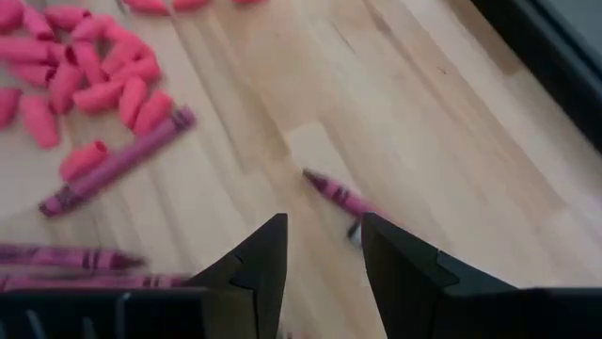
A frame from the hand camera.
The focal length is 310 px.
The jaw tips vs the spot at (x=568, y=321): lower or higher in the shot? Higher.
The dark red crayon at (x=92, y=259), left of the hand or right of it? Left.
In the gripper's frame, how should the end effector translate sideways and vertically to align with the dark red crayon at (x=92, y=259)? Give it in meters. Left by 0.101 meters and down by 0.027 meters.
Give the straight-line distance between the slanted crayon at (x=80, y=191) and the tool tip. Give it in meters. ~0.118 meters.
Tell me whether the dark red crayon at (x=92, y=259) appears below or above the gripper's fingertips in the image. Below.
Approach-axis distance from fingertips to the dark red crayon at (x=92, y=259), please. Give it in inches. ~0.6 inches.
